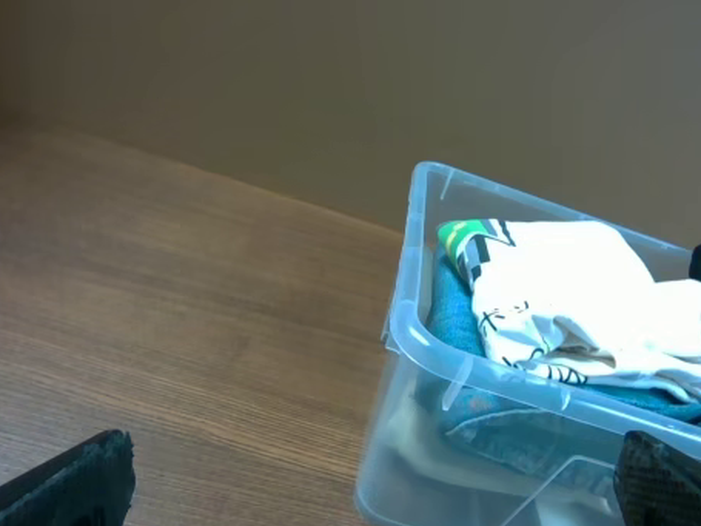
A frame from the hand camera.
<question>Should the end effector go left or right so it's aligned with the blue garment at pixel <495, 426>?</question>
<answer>Right.</answer>
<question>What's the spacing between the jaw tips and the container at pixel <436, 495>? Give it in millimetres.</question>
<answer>178 mm.</answer>
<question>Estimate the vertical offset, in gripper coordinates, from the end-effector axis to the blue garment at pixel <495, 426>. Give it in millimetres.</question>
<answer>Down: 81 mm.</answer>
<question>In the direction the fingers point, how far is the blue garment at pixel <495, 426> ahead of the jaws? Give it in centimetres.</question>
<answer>9.6 cm.</answer>
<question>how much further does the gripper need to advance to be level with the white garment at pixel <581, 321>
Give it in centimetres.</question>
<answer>13.6 cm.</answer>
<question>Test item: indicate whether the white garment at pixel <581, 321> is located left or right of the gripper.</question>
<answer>Right.</answer>
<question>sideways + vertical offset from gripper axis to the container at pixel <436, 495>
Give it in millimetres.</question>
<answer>Right: 30 mm, down: 138 mm.</answer>
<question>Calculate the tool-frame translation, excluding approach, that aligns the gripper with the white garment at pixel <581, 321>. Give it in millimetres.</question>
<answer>Right: 98 mm, down: 52 mm.</answer>
